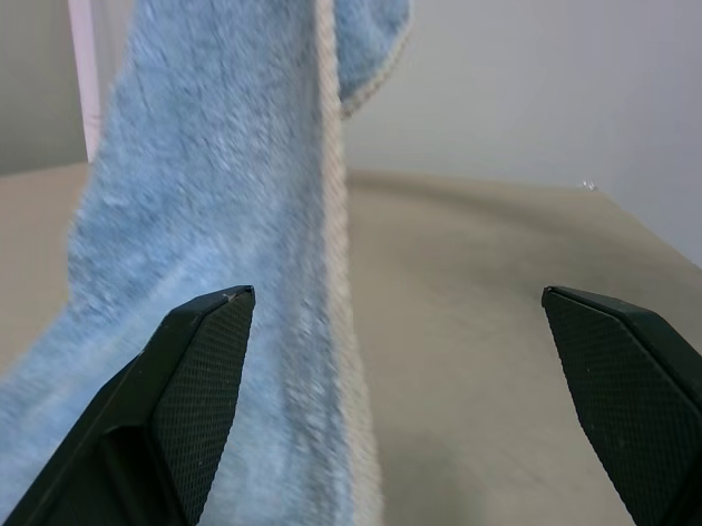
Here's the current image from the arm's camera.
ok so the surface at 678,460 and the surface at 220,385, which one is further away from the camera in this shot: the surface at 220,385
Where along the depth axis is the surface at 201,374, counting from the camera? roughly 74 millimeters
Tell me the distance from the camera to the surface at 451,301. roughly 277 millimeters
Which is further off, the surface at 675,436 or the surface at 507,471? the surface at 507,471
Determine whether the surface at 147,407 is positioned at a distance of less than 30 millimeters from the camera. no
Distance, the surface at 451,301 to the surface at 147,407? roughly 236 millimeters
